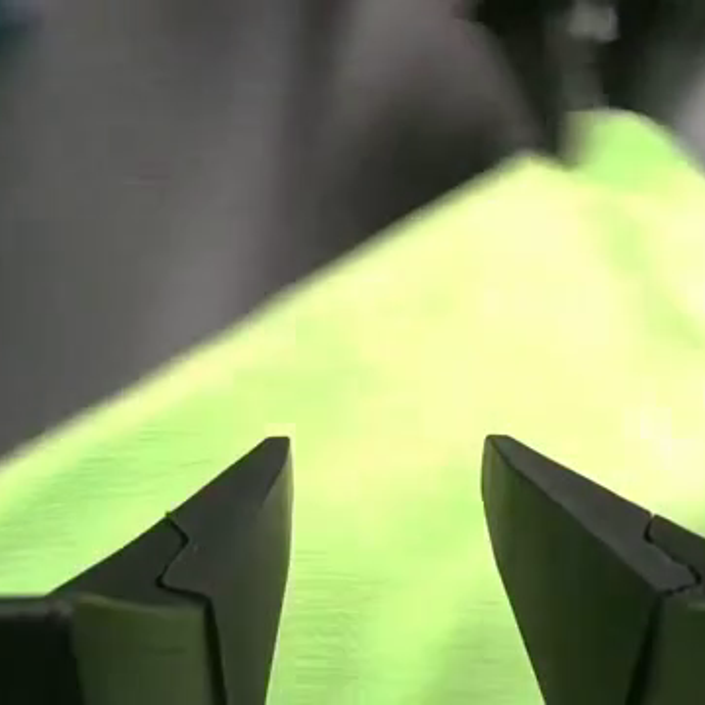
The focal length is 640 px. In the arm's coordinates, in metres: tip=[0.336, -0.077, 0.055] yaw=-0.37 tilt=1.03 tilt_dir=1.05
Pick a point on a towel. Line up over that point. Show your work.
Towel: at (386, 431)
Where the gripper would land: (308, 590)
Error right in the image ~ 0.023 m
Error up in the image ~ 0.049 m
Image right, in the arm's axes = (cos(yaw), sin(yaw)) = (cos(-0.37), sin(-0.37)) = (0.932, -0.362)
Image up, in the arm's axes = (-sin(yaw), cos(yaw)) = (0.362, 0.932)
Move = error right * image right + error up * image up = 0.023 * (0.932, -0.362) + 0.049 * (0.362, 0.932) = (0.039, 0.037) m
Goal = tip + move = (0.336, -0.077) + (0.039, 0.037) = (0.375, -0.040) m
Length of the move = sqrt(0.039**2 + 0.037**2) = 0.054 m
Lined up before the move (within 0.02 m)? 0.054 >= 0.02, so no
